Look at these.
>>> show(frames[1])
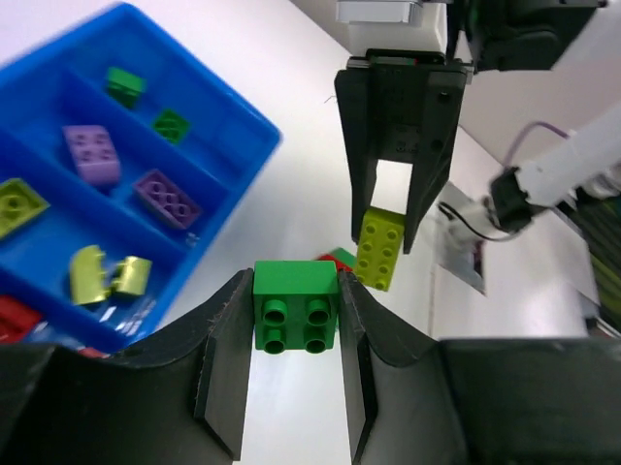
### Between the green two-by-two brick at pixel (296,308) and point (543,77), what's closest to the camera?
the green two-by-two brick at pixel (296,308)

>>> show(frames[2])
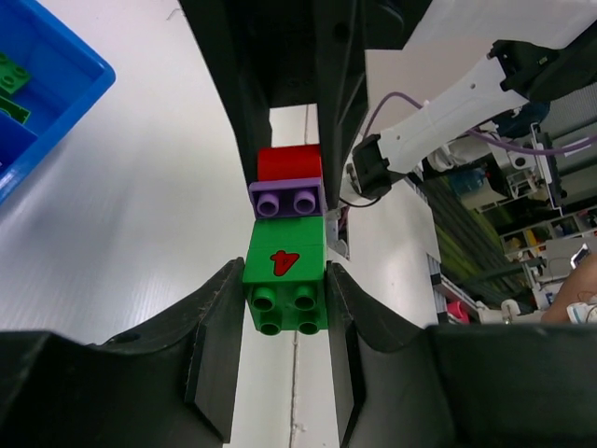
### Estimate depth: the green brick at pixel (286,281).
13.6 cm

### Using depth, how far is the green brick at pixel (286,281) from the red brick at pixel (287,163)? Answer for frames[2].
6.1 cm

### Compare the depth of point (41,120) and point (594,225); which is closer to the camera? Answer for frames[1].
point (41,120)

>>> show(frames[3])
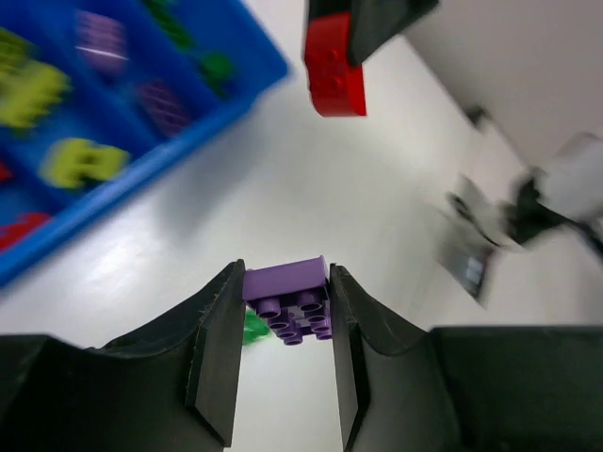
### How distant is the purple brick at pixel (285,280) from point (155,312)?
24.9 cm

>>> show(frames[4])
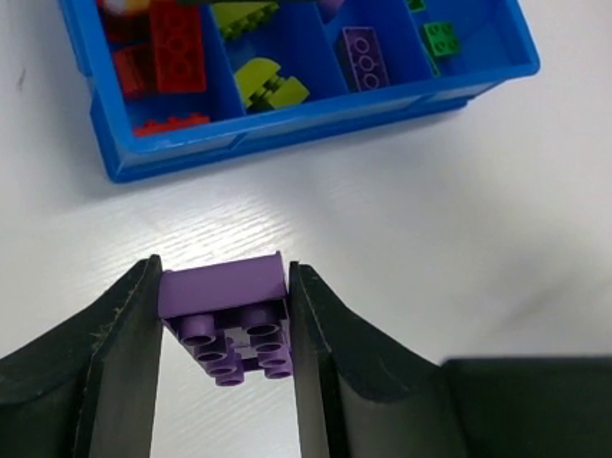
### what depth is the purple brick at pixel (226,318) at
13.7 cm

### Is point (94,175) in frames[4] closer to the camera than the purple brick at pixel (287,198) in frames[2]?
no

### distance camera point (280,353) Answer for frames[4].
15.9 cm

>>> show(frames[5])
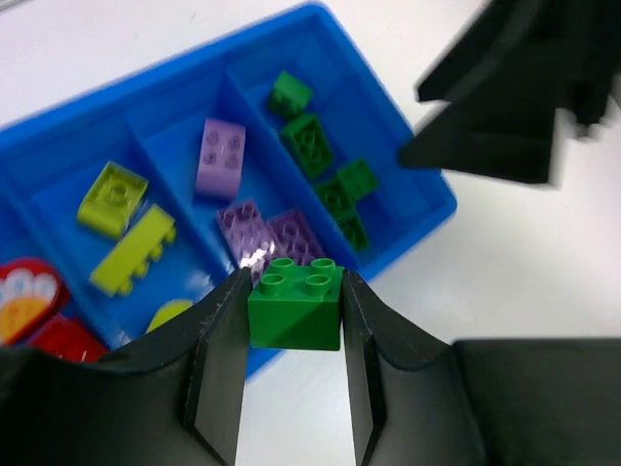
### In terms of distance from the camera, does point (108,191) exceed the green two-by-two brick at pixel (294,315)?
yes

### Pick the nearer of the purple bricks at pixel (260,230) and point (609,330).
the purple bricks at pixel (260,230)

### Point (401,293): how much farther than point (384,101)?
6.1 cm

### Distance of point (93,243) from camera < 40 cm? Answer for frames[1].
yes

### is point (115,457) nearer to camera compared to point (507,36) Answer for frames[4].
yes

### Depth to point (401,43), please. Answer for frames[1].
22.9 cm

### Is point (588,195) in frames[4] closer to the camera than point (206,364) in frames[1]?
no

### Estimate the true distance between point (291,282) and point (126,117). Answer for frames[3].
25.2 cm

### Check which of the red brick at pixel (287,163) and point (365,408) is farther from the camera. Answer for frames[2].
the red brick at pixel (287,163)

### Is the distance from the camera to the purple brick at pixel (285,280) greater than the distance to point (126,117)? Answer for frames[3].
no

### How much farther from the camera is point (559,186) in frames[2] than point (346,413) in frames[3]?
60.4 cm

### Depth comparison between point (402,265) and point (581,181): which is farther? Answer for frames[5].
point (581,181)

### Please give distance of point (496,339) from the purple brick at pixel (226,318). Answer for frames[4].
40.2 cm

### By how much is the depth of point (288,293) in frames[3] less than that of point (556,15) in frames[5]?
2.2 cm

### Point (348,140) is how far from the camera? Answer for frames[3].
53.4 cm

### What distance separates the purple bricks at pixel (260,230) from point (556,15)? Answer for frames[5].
22.7 cm

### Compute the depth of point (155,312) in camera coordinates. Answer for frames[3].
33.9 cm

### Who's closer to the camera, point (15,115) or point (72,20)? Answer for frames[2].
point (15,115)

